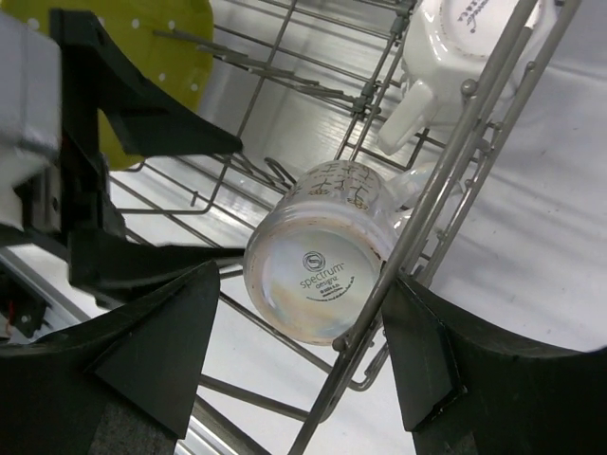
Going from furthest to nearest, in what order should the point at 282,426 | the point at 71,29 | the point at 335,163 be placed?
the point at 282,426, the point at 335,163, the point at 71,29

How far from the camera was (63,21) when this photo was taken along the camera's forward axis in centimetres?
16.2

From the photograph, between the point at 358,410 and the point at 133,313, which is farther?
the point at 358,410

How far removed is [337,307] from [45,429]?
0.153 meters

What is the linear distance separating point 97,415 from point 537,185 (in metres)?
0.339

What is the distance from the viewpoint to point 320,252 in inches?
7.58

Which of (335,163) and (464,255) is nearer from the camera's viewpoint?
(335,163)

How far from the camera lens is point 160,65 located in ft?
1.107

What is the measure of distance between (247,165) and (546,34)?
297mm

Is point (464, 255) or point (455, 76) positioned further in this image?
point (464, 255)

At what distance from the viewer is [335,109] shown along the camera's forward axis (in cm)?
37.5

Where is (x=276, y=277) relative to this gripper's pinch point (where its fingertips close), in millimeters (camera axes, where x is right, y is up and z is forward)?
(-13, -9, 51)

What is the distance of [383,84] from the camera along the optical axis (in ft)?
1.046

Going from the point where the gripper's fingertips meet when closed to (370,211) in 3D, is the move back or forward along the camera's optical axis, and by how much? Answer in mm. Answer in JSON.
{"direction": "forward", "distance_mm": 44}

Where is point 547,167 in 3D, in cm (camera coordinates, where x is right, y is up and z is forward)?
(19.6, 4.8, 30.6)

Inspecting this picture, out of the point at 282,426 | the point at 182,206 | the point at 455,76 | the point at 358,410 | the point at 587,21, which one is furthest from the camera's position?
the point at 182,206

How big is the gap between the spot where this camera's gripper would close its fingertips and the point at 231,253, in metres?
0.083

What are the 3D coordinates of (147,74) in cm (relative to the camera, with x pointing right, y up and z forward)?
(-14.6, 13.5, 33.1)

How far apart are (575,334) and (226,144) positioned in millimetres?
312

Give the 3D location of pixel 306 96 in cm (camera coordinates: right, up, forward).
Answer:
(-0.5, 13.5, 38.7)

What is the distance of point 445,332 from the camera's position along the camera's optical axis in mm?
80

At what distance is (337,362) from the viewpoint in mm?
125

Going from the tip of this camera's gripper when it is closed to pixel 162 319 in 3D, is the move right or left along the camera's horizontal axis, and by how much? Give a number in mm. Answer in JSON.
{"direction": "left", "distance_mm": 33}

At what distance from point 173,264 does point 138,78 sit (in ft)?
0.336

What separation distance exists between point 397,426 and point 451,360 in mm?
341

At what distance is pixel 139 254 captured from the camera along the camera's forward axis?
17.2 cm

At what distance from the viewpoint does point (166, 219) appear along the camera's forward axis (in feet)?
1.543
